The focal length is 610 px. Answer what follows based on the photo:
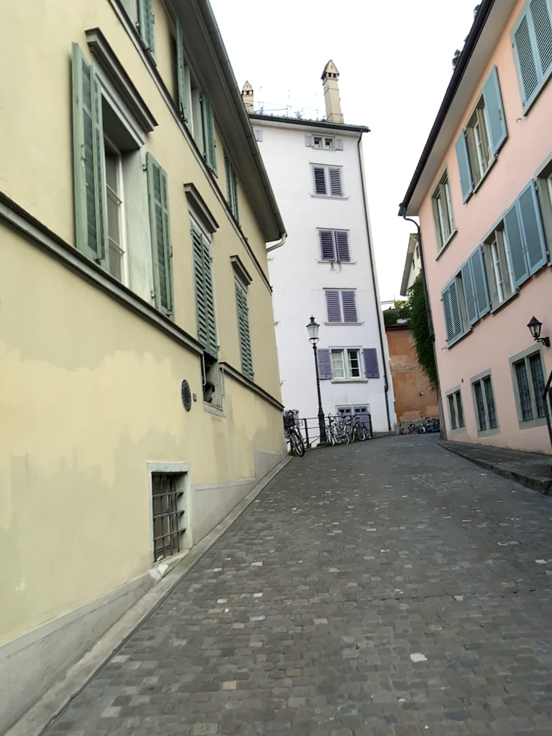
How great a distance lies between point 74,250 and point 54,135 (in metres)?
0.78

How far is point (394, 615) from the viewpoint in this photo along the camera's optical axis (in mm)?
4016

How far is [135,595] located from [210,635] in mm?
914

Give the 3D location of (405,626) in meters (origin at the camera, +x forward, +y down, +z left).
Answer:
(3.82, 1.62, -0.80)

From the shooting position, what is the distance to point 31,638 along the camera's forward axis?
315cm

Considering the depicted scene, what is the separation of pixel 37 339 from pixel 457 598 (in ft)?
10.7

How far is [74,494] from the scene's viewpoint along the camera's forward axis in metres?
3.79

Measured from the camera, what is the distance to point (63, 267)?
4.03 metres

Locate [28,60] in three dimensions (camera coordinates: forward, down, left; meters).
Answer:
(3.96, -1.97, 1.60)

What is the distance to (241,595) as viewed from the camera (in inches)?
182

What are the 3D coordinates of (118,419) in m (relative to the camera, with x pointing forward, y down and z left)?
(4.66, 0.41, 1.21)

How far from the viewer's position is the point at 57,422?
145 inches

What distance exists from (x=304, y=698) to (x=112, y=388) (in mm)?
2538

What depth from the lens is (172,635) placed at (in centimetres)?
389

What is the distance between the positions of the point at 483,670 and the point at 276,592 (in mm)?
1766

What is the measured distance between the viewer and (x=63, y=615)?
3.46m

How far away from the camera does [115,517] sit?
4430mm
